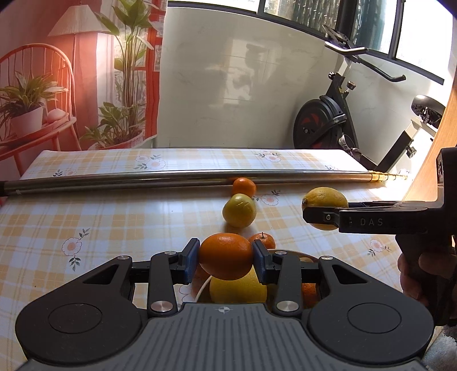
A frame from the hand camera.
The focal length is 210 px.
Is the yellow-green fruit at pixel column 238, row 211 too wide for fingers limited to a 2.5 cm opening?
yes
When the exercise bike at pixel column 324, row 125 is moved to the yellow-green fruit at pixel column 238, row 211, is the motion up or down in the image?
down
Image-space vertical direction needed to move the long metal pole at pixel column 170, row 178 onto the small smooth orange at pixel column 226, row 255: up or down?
down
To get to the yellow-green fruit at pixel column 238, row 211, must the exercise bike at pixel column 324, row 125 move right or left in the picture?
left
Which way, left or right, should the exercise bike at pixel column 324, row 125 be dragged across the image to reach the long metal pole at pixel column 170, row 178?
left
